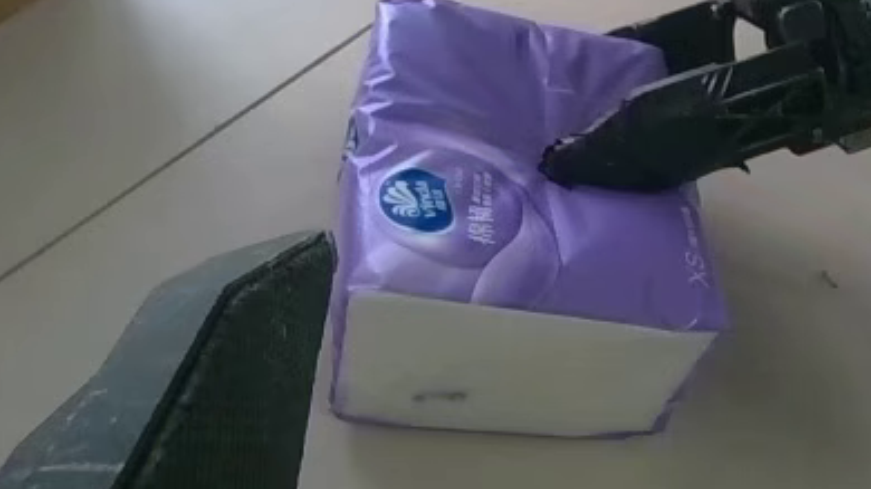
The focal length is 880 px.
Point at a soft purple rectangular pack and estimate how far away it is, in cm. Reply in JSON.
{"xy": [505, 300], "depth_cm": 20.5}
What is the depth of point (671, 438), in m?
0.260
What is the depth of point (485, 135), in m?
0.244
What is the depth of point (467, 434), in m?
0.248
